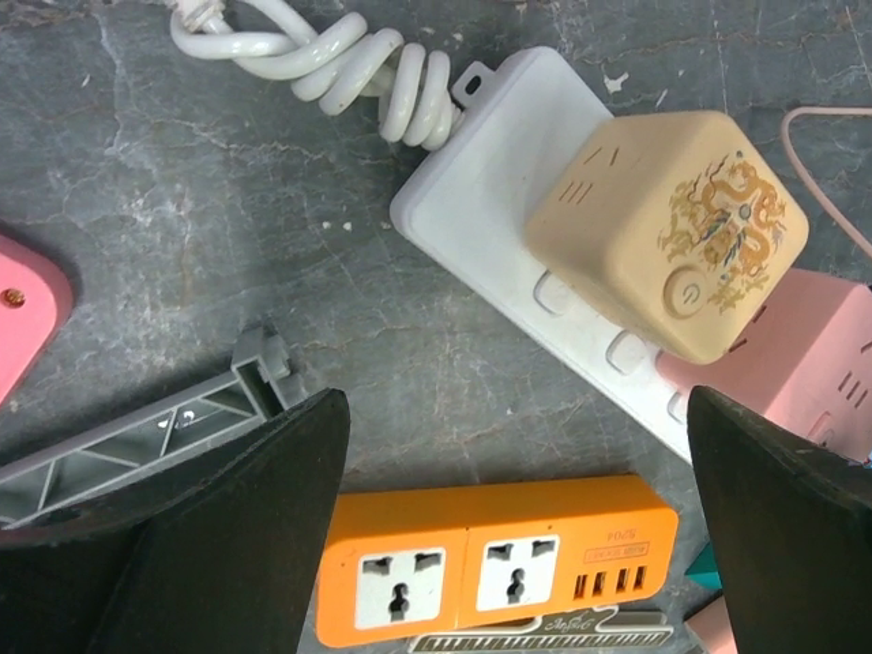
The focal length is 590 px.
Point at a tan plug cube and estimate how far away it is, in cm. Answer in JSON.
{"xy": [668, 228], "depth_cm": 15.5}
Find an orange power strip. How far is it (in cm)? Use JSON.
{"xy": [447, 559], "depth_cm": 23.2}
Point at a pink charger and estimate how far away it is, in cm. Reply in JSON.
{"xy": [2, 286], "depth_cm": 16.7}
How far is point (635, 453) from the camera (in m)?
0.291
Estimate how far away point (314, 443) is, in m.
0.123
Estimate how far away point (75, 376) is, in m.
0.194
